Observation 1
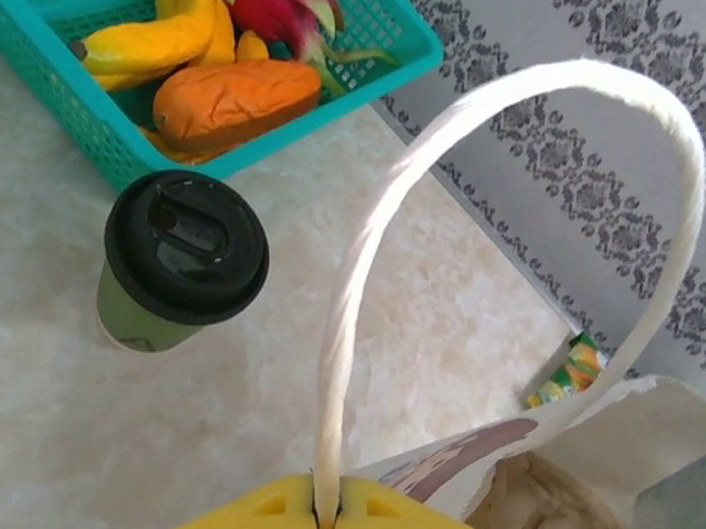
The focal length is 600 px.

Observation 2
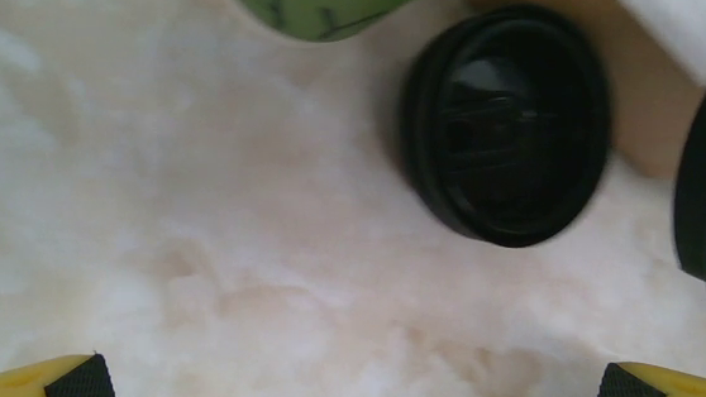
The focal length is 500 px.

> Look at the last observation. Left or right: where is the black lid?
Right
